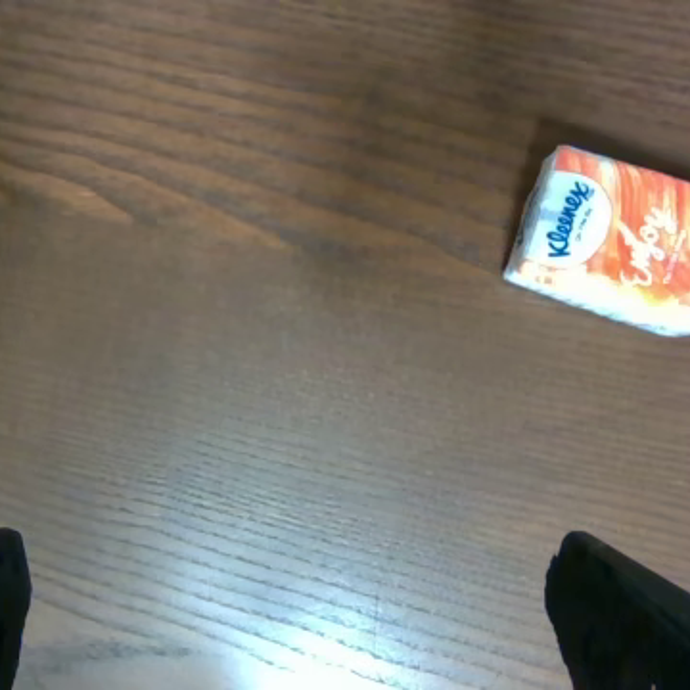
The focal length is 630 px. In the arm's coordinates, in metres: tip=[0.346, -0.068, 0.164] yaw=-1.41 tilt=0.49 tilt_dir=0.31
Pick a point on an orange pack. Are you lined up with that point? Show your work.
Orange pack: at (631, 232)
Going straight down, the gripper lands at: (313, 435)
Offset right in the image: about 0.118 m
Offset up in the image: about 0.080 m
Image right, in the arm's axes = (cos(yaw), sin(yaw)) = (cos(-1.41), sin(-1.41)) = (0.160, -0.987)
Image up, in the arm's axes = (-sin(yaw), cos(yaw)) = (0.987, 0.160)
Move = offset right * image right + offset up * image up = 0.118 * (0.160, -0.987) + 0.080 * (0.987, 0.160) = (0.098, -0.104) m
Target = tip + move = (0.346, -0.068) + (0.098, -0.104) = (0.444, -0.172) m
Distance to move = sqrt(0.098^2 + (-0.104)^2) = 0.143 m
Lined up (within 0.02 m)? 0.143 >= 0.02, so no
